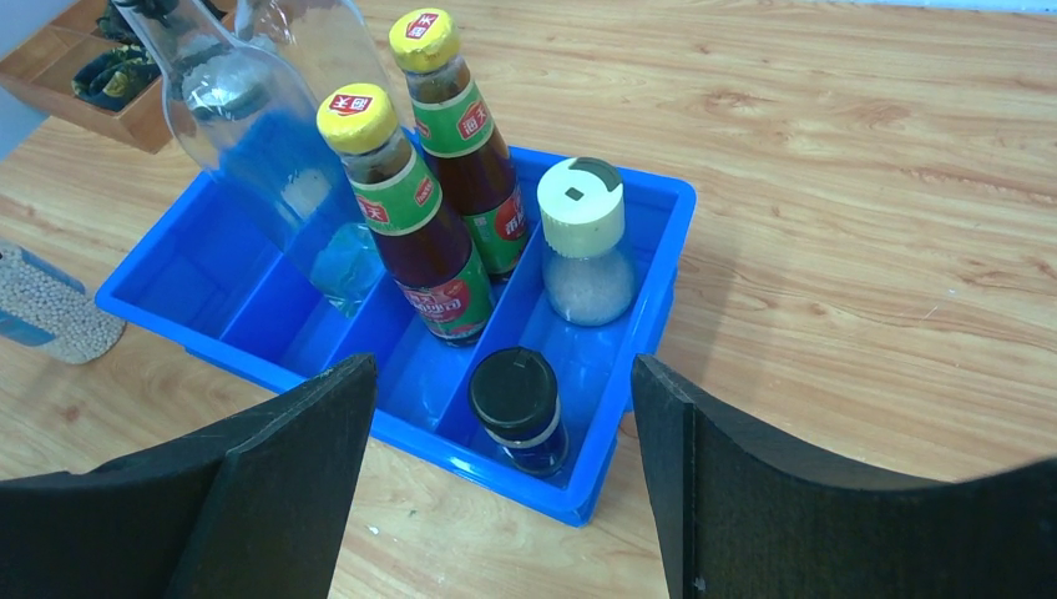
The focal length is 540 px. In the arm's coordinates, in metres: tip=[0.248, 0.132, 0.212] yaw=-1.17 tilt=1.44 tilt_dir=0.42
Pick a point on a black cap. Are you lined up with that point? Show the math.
Black cap: at (511, 379)
Going straight down, the gripper lands at: (568, 511)
Offset right in the image ~ -0.013 m
Offset up in the image ~ 0.035 m
Image right, in the arm's axes = (cos(yaw), sin(yaw)) = (cos(-1.17), sin(-1.17)) = (0.390, -0.921)
Image up, in the arm's axes = (-sin(yaw), cos(yaw)) = (0.921, 0.390)
Move = offset right * image right + offset up * image up = -0.013 * (0.390, -0.921) + 0.035 * (0.921, 0.390) = (0.027, 0.026) m
New position = tip + move = (0.248, 0.132) + (0.027, 0.026) = (0.275, 0.158) m
Length of the move = sqrt(0.027**2 + 0.026**2) = 0.037 m
Lined up (within 0.02 m)? 0.037 >= 0.02, so no
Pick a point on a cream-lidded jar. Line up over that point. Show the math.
Cream-lidded jar: at (588, 262)
Going straight down, the gripper lands at: (568, 511)
Offset right in the image ~ 0.025 m
Offset up in the image ~ 0.120 m
Image right, in the arm's axes = (cos(yaw), sin(yaw)) = (cos(-1.17), sin(-1.17)) = (0.390, -0.921)
Image up, in the arm's axes = (-sin(yaw), cos(yaw)) = (0.921, 0.390)
Move = offset right * image right + offset up * image up = 0.025 * (0.390, -0.921) + 0.120 * (0.921, 0.390) = (0.120, 0.024) m
New position = tip + move = (0.248, 0.132) + (0.120, 0.024) = (0.368, 0.156) m
Length of the move = sqrt(0.120**2 + 0.024**2) = 0.122 m
Already lined up (within 0.02 m)? 0.122 >= 0.02, so no
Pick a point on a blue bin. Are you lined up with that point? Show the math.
Blue bin: at (203, 286)
Going straight down, the gripper lands at: (568, 511)
Offset right in the image ~ -0.269 m
Offset up in the image ~ 0.164 m
Image right, in the arm's axes = (cos(yaw), sin(yaw)) = (cos(-1.17), sin(-1.17)) = (0.390, -0.921)
Image up, in the arm's axes = (-sin(yaw), cos(yaw)) = (0.921, 0.390)
Move = offset right * image right + offset up * image up = -0.269 * (0.390, -0.921) + 0.164 * (0.921, 0.390) = (0.046, 0.312) m
New position = tip + move = (0.248, 0.132) + (0.046, 0.312) = (0.294, 0.444) m
Length of the move = sqrt(0.046**2 + 0.312**2) = 0.315 m
Lined up (within 0.02 m)? 0.315 >= 0.02, so no
